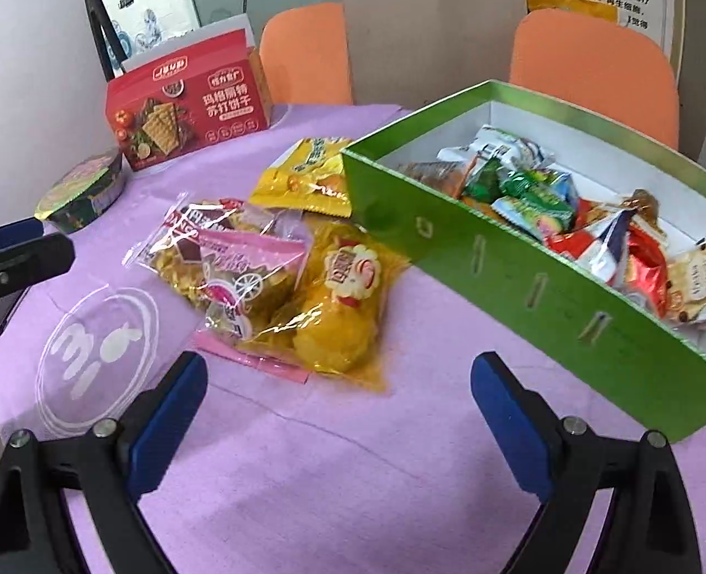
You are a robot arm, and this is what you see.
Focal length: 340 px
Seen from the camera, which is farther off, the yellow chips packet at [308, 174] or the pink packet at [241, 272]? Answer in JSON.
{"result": "yellow chips packet"}
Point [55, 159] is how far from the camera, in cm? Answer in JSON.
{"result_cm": 46.9}
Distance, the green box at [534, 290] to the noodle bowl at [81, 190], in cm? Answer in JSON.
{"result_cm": 47.9}
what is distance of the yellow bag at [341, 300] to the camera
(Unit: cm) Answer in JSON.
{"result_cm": 16.0}
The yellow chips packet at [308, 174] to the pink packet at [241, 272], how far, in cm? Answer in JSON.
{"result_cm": 12.7}
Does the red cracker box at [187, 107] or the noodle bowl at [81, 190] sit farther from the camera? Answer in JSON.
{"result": "red cracker box"}
